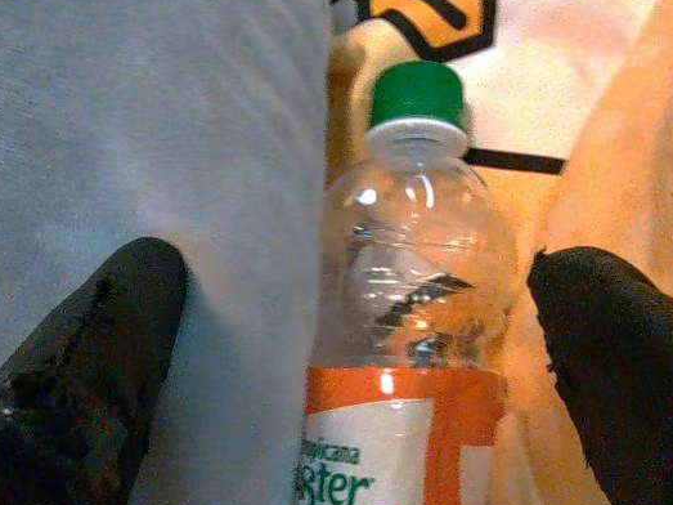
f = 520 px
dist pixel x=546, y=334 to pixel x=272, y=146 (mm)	74
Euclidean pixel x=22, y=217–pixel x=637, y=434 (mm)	100
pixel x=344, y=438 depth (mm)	124
